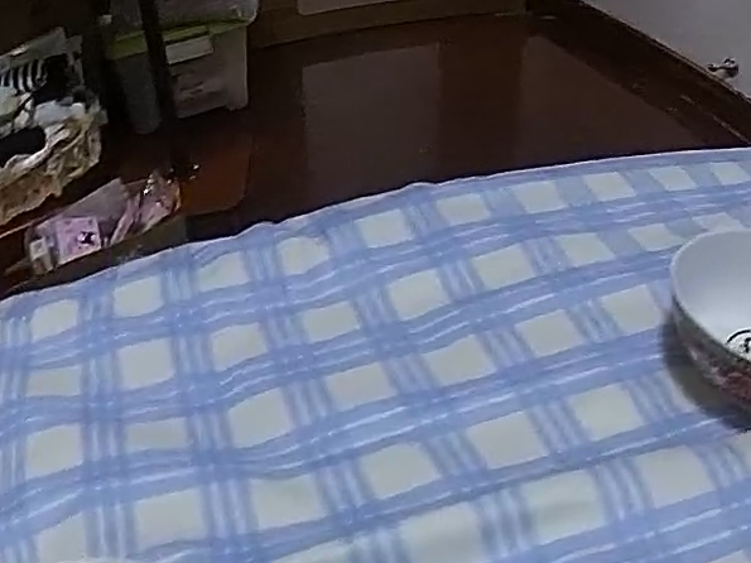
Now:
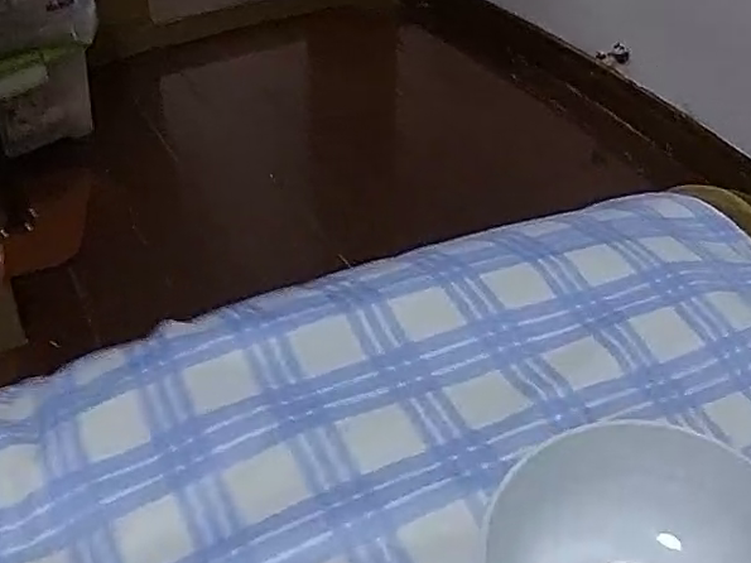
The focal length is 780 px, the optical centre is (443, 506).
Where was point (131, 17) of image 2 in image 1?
[281, 6]
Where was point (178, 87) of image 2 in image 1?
[321, 76]
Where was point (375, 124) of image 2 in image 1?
[508, 117]
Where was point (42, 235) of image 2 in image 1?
[205, 185]
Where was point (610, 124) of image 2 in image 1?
[719, 130]
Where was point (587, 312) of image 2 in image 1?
[721, 197]
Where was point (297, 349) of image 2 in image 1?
[518, 196]
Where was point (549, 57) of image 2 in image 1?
[665, 68]
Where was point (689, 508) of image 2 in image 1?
out of view
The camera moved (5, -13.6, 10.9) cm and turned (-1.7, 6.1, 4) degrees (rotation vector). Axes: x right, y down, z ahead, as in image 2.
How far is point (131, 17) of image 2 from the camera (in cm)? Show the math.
In image 1: (281, 6)
Lens distortion: too large to triangulate
Depth by eye: about 140.1 cm
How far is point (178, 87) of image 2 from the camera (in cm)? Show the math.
In image 1: (321, 76)
Lens distortion: too large to triangulate
Depth by eye: about 141.2 cm
